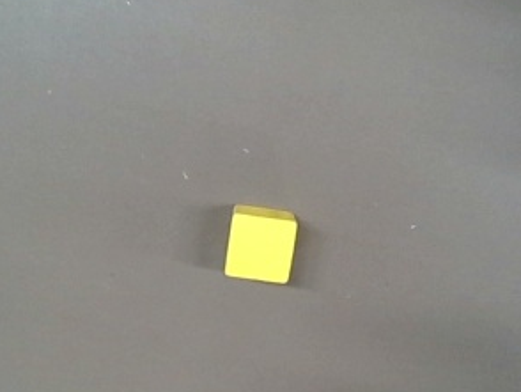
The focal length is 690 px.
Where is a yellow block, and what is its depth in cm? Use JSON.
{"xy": [263, 233], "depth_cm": 51.7}
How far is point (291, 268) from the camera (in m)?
0.58
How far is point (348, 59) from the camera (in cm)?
54.2
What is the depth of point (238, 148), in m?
0.56
